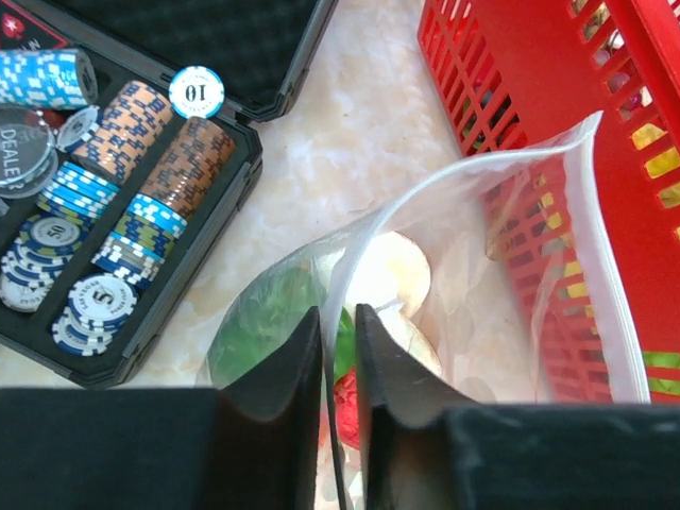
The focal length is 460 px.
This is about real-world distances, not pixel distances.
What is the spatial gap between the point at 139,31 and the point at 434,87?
0.852ft

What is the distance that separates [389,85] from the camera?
0.432 meters

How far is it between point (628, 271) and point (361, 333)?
193mm

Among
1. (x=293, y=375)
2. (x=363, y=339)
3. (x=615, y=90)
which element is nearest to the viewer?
(x=293, y=375)

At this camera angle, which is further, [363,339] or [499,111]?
[499,111]

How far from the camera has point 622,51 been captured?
0.206 metres

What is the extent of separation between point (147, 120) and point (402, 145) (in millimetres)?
215

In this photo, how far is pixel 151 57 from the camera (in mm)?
340

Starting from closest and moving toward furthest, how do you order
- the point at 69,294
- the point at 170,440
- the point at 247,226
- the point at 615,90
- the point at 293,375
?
the point at 170,440 → the point at 293,375 → the point at 615,90 → the point at 69,294 → the point at 247,226

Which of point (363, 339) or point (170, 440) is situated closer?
point (170, 440)

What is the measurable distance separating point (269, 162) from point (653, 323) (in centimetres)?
29.8

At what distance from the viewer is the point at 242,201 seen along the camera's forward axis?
1.190ft

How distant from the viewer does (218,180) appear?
13.00 inches

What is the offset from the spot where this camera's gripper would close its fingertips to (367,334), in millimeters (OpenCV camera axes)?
(7, 1, -30)

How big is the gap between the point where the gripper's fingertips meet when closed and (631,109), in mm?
184

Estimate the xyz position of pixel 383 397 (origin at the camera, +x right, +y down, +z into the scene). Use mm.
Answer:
(7, 24, 78)

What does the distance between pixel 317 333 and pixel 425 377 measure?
3.7cm

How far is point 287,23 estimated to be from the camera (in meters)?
0.330

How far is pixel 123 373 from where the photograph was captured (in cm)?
29.4

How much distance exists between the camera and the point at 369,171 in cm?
40.6

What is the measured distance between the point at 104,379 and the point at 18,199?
134 mm

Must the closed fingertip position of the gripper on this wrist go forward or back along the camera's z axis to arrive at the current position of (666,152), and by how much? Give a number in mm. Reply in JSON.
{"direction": "forward", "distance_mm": 55}

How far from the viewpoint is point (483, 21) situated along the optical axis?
1.024 feet

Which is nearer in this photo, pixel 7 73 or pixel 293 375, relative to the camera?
pixel 293 375

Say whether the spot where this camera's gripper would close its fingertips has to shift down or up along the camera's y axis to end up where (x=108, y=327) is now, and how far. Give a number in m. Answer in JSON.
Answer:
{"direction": "down", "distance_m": 0.028}

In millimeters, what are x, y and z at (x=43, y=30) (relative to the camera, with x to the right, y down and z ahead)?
(-214, -162, 328)

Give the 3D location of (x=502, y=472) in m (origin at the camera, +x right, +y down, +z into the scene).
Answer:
(0.011, 0.015, 0.031)
